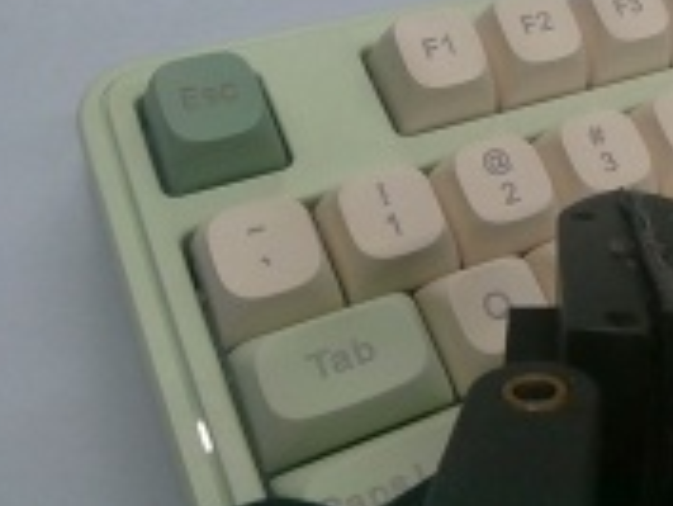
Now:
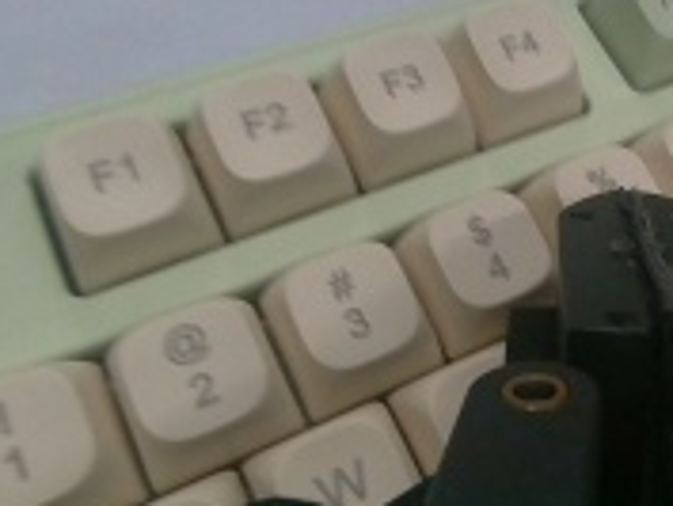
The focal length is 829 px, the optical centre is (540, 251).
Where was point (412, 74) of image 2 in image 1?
[634, 1]
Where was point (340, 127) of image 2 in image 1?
[586, 32]
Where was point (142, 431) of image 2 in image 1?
[471, 215]
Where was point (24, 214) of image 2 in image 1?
[360, 79]
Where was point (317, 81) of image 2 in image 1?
out of view
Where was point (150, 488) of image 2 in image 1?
[466, 262]
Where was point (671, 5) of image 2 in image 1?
out of view
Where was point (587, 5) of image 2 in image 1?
out of view
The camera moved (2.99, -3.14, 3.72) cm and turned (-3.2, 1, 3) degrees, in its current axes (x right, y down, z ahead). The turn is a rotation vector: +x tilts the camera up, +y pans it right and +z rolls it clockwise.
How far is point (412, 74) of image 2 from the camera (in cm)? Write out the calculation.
Match in image 1: (634, 1)
Lens distortion: small
Corrected for the turn = (634, 1) rotated by (3.2, -1, -3) degrees = (606, -54)
Parallax in x = 606 - 412 = 194 px
Pixels from centre = 606 - 540 = 66 px
Depth = (focal length · move right - pixels from centre · move ahead) / parallax = (829 · 2.99 - 66 · 3.72) / 194 = (2478.71 - 245.52) / 194 = 2233.19 / 194 = 11.5 cm
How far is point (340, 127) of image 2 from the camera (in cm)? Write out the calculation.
Match in image 1: (586, 32)
Lens distortion: small
Corrected for the turn = (586, 32) rotated by (3.2, -1, -3) degrees = (559, -20)
Parallax in x = 559 - 340 = 219 px
Pixels from centre = 559 - 540 = 19 px
Depth = (focal length · move right - pixels from centre · move ahead) / parallax = (829 · 2.99 - 19 · 3.72) / 219 = (2478.71 - 70.68) / 219 = 2408.03 / 219 = 11.0 cm
